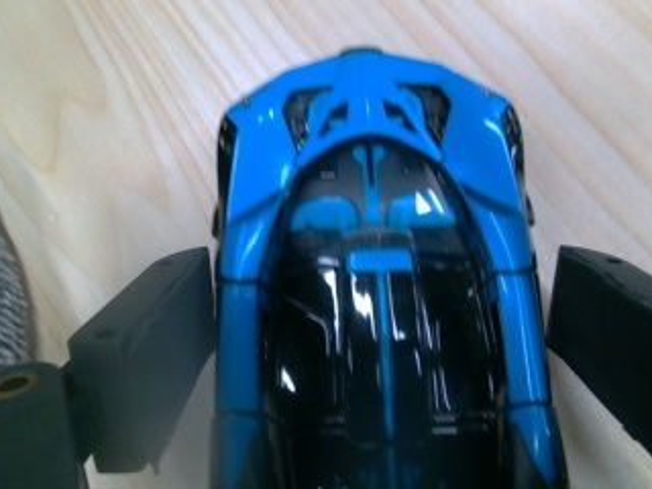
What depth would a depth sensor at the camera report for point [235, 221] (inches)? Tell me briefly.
Around 3 inches.

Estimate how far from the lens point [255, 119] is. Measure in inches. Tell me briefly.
Roughly 4 inches.

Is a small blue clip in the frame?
nope

